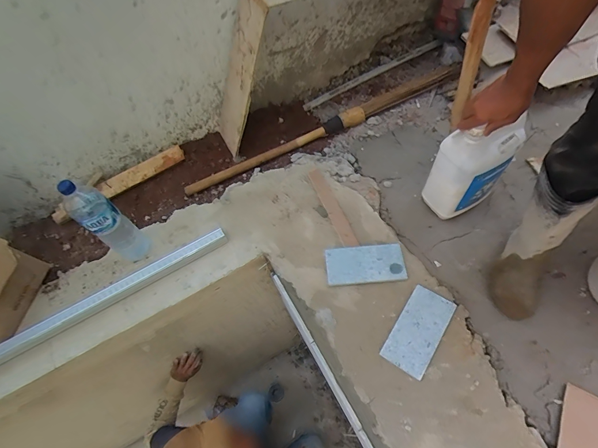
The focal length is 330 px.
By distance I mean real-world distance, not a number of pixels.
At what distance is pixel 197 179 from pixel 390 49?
35.55 inches

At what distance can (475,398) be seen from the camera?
69.3 centimetres

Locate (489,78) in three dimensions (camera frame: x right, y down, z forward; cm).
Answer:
(61.0, -46.6, 106.9)

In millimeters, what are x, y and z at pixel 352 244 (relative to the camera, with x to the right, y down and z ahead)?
(145, 56, 909)

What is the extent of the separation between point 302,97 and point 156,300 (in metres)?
0.858

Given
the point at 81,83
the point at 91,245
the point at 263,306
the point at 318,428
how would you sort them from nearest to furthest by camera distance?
the point at 81,83, the point at 91,245, the point at 263,306, the point at 318,428

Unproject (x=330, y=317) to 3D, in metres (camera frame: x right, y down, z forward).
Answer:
(0.079, 0.230, 0.822)

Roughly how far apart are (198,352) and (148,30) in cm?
100.2

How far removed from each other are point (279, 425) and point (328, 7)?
179.5cm

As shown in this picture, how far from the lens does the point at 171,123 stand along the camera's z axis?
1.073 metres

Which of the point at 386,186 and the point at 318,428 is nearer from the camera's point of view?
the point at 386,186

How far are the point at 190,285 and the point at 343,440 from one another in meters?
1.208

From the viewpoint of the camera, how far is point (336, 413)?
5.443ft

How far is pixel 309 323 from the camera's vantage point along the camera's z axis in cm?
81.8

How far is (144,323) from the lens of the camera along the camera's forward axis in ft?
2.887

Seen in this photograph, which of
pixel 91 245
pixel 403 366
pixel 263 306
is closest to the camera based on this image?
pixel 403 366

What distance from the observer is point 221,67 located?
103.4cm

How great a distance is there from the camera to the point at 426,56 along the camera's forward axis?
51.32 inches

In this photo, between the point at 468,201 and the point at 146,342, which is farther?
the point at 146,342

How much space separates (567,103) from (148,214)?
4.678 feet

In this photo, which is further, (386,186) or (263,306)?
(263,306)

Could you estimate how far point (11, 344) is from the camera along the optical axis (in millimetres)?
852

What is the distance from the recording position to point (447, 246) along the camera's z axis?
0.922m
